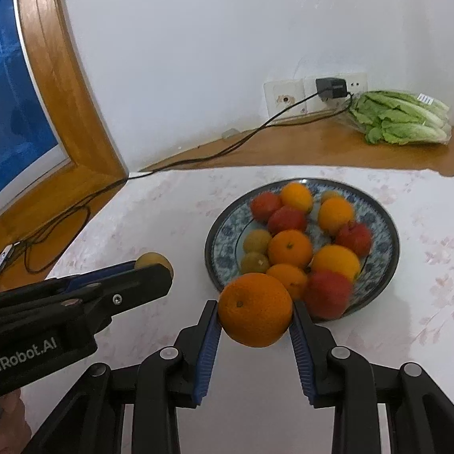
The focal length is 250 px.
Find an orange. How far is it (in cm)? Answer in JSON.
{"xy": [255, 304], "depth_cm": 9.9}
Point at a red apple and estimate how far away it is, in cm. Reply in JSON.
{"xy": [354, 236], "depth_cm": 18.3}
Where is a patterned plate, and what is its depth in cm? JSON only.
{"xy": [224, 245], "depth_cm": 23.4}
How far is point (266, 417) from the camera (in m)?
0.132
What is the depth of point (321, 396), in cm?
6.5
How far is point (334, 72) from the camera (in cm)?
43.8
